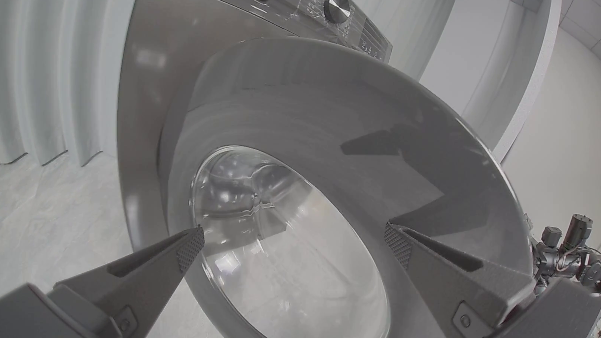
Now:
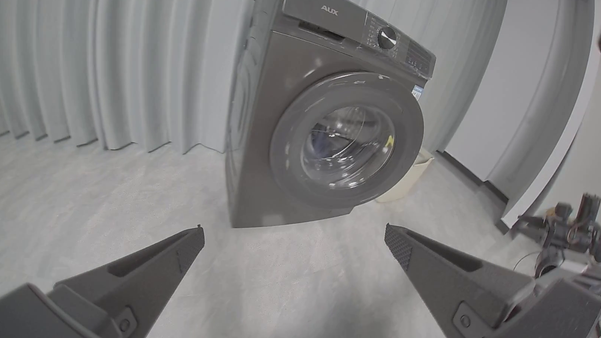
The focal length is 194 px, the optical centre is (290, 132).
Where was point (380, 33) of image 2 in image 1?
out of view
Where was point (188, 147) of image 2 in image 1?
[87, 156]
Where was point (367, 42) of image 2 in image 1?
[308, 9]
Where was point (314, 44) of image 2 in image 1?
[217, 1]
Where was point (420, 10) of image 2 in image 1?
[368, 3]
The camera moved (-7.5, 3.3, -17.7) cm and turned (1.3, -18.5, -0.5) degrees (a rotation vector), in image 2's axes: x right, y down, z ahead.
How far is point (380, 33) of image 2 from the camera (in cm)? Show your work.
In image 1: out of view, so can't triangulate
Estimated depth ≈ 43.6 cm
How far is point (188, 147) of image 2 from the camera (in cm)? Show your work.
In image 1: (87, 156)
Lens distortion: too large to triangulate
Estimated depth ≈ 100.3 cm
